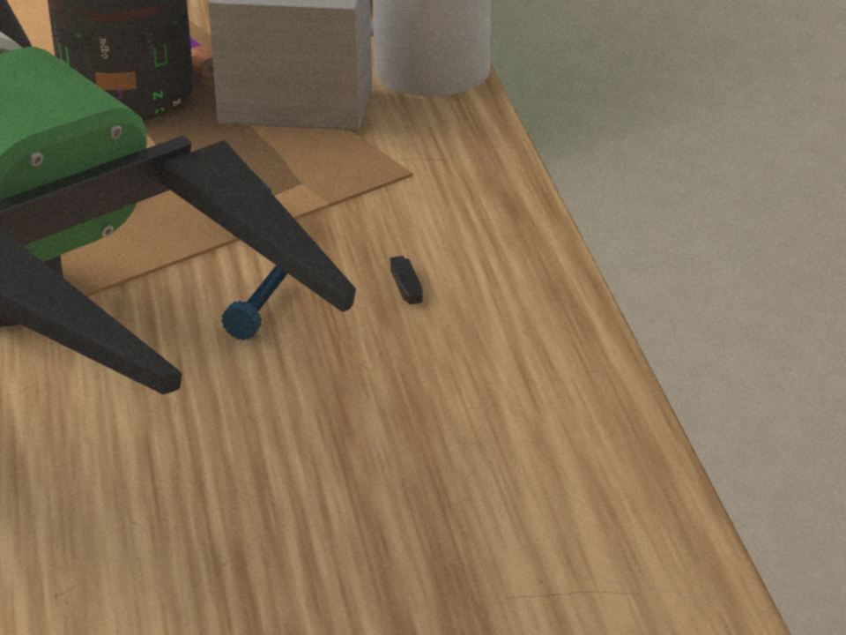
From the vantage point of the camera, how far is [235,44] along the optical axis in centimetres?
111.0

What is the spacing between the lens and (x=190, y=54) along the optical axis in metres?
1.156

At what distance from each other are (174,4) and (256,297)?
238 mm

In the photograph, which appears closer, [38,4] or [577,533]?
[577,533]

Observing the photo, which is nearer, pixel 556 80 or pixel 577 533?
pixel 577 533

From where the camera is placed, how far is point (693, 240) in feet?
8.463

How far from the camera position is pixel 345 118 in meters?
1.129

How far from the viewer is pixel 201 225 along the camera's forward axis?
1.045 metres

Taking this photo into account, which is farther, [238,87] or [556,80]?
[556,80]

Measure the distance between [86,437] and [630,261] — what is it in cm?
170.5

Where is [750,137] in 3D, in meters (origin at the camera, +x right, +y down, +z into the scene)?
(0.484, -0.266, 2.816)

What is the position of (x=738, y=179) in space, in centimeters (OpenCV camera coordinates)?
(45.0, -19.6, 271.4)

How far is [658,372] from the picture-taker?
2.328 m

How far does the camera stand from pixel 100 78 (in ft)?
3.679

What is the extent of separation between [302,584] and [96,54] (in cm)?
42.8

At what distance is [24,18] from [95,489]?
503 millimetres

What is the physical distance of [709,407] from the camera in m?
2.270
